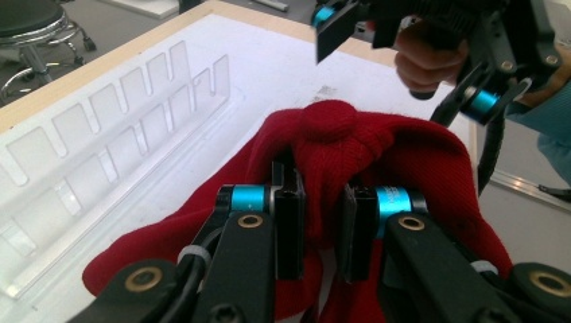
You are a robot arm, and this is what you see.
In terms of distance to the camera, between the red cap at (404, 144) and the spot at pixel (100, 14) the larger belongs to the spot at pixel (100, 14).
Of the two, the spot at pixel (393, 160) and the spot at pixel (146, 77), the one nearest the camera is the spot at pixel (393, 160).
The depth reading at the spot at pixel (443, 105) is 14.6 cm.
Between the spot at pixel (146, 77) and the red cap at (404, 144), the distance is 32.2 cm.
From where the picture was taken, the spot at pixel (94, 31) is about 172.0 cm away.
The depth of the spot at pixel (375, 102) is 43.2 cm.
